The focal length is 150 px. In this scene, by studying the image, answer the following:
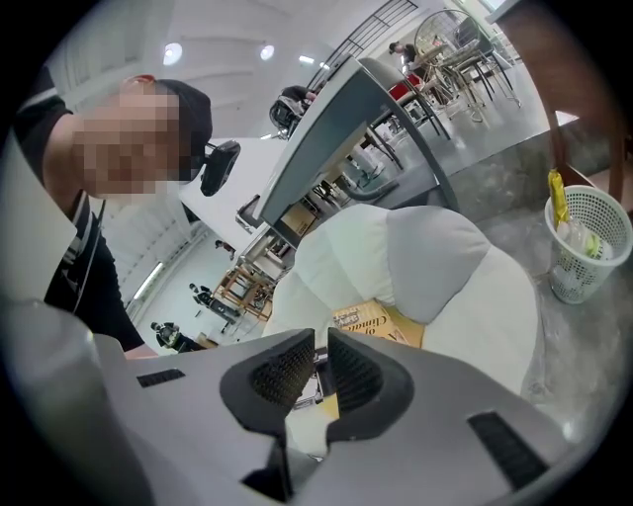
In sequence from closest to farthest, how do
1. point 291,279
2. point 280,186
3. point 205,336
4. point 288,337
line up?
point 288,337 < point 280,186 < point 291,279 < point 205,336

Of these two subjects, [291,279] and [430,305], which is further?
[291,279]

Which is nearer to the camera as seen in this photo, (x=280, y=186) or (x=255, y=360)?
(x=255, y=360)

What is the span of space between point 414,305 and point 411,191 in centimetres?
36.5

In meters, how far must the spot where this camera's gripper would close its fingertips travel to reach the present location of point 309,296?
0.501

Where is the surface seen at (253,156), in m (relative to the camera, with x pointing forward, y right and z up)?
(3.263, -1.695, 2.451)

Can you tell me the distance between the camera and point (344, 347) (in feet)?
0.271

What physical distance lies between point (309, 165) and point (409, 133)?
282 mm

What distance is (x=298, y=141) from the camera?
1.180 ft

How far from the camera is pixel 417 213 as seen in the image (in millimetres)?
298

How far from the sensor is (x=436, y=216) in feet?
0.881

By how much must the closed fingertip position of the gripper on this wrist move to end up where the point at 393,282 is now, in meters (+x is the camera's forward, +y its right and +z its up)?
(0.292, 0.217, -0.034)

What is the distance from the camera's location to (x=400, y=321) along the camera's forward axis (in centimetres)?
38.2

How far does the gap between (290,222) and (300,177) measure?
198.9 cm

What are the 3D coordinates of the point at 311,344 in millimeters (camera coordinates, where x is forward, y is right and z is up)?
(99, -6, -68)

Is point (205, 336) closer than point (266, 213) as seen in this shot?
No

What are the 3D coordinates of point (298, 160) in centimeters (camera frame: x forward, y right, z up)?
(40.8, -6.5, 27.7)

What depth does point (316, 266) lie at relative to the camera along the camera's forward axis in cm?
54.6

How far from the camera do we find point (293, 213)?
2458mm

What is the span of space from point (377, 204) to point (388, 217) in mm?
245

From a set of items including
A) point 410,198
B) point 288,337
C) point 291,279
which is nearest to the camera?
point 288,337

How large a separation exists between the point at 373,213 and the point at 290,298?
1.528 ft

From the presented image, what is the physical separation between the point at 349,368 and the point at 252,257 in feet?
4.773

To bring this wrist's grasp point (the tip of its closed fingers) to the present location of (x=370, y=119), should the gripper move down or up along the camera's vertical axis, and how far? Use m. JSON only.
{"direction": "up", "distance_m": 0.348}

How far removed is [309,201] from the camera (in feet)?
8.403

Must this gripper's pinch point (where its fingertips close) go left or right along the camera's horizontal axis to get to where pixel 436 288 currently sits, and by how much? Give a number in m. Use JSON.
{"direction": "right", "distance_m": 0.262}

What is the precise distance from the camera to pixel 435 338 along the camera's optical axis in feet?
0.865
